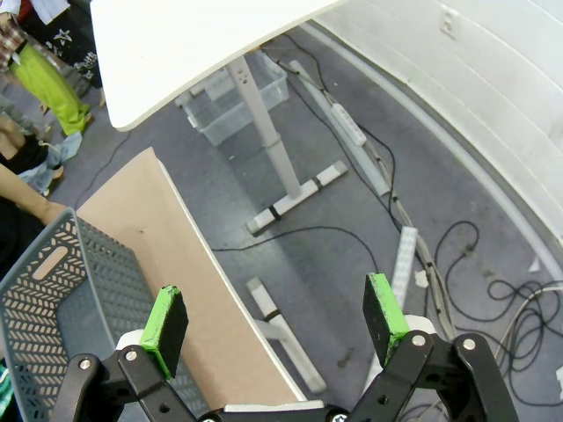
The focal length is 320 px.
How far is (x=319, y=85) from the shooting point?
1624 millimetres

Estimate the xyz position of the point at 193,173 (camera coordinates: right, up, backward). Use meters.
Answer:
(-0.455, 0.239, -1.615)

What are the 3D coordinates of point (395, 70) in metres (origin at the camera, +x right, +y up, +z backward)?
(0.564, 0.738, -1.406)

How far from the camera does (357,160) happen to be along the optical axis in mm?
1392

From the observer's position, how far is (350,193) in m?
1.355

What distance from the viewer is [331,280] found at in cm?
124.6

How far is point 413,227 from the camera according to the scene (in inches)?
48.35

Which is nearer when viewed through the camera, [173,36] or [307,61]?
[173,36]

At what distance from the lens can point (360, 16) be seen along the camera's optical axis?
132.2 centimetres

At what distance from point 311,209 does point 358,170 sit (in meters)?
0.275

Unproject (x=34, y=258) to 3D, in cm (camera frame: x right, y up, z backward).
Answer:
(-33.7, -5.2, -34.3)

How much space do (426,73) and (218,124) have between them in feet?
3.338

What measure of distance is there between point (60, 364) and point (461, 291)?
125.2 centimetres

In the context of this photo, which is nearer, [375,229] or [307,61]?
[375,229]

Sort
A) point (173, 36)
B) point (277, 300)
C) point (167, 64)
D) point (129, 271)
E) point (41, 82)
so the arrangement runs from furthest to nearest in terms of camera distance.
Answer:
point (41, 82), point (277, 300), point (173, 36), point (167, 64), point (129, 271)

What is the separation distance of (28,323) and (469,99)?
146.0cm

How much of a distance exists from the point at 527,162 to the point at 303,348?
1.125m

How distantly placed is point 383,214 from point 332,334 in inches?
20.66

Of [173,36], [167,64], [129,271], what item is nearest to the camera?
[129,271]

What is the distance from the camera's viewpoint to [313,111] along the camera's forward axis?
1565mm

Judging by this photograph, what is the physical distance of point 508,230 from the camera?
110.3cm

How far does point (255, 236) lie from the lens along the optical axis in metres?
1.398

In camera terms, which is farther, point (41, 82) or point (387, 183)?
point (41, 82)
